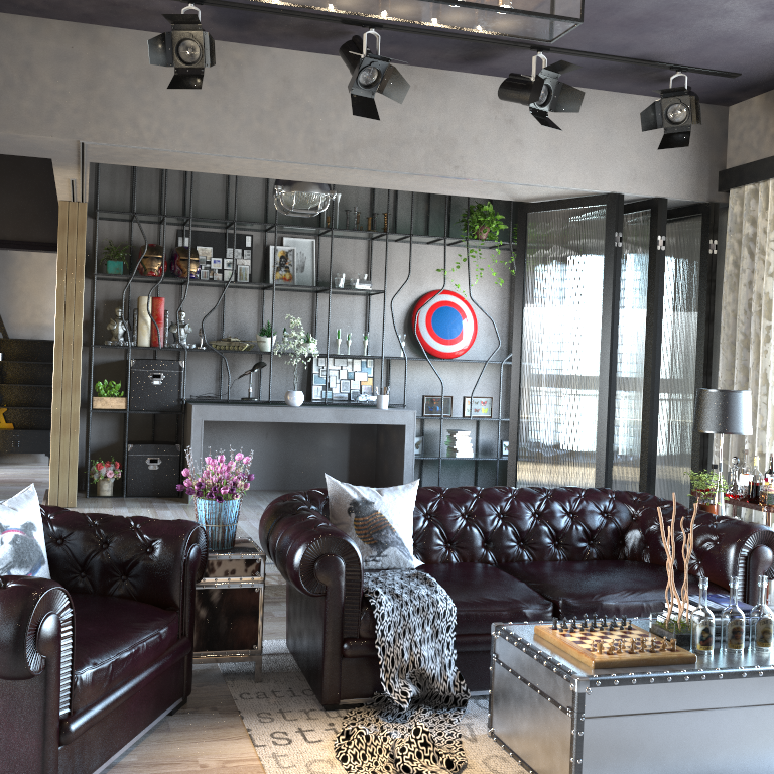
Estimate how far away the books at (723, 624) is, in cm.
368.4
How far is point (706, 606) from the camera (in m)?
3.68
